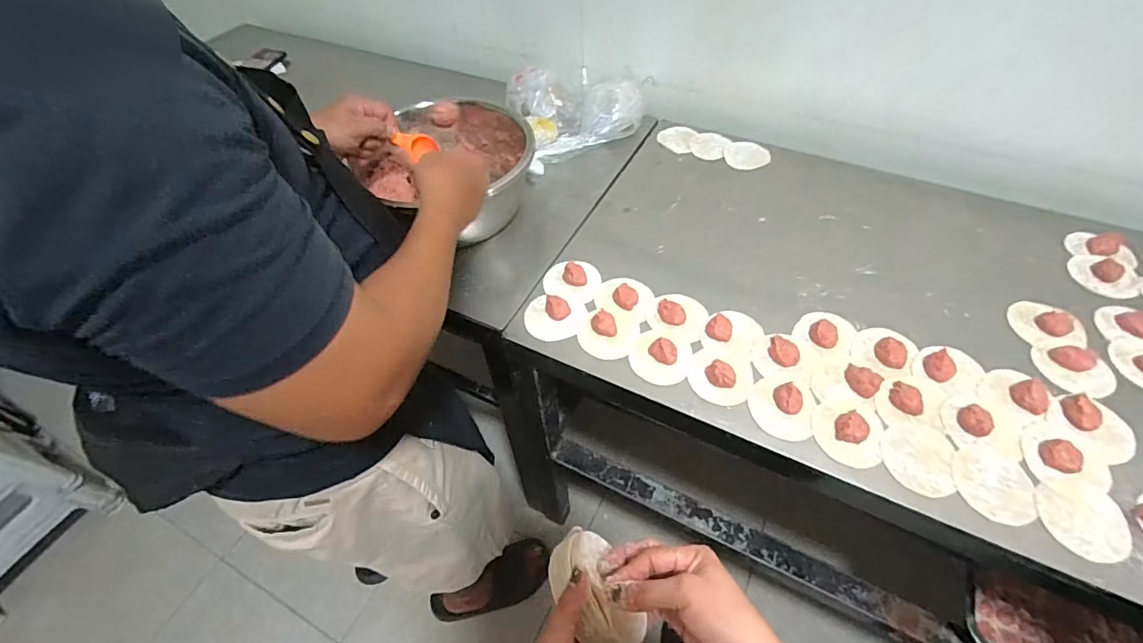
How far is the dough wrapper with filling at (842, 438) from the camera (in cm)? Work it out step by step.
Endpoints: (811, 430), (883, 430)
Real size ≈ 8.1 cm
Size in the image = 883 - 811 = 72 px
Focal length ≈ 500 px
Depth = focal length · real size / size in the image = 500 · 8.1 / 72 = 56.2 cm
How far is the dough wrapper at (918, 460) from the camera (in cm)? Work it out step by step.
Endpoints: (918, 422), (918, 494)
Real size ≈ 8.1 cm
Size in the image = 494 - 422 = 72 px
Depth = focal length · real size / size in the image = 500 · 8.1 / 72 = 56.2 cm
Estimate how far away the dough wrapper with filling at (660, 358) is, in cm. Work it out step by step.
Endpoints: (628, 355), (692, 355)
Real size ≈ 8.3 cm
Size in the image = 692 - 628 = 64 px
Depth = focal length · real size / size in the image = 500 · 8.3 / 64 = 64.8 cm
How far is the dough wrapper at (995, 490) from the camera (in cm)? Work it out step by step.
Endpoints: (951, 464), (1037, 510)
Real size ≈ 10.5 cm
Size in the image = √((1037 - 951)² + (510 - 464)²) = 98 px
Depth = focal length · real size / size in the image = 500 · 10.5 / 98 = 53.6 cm
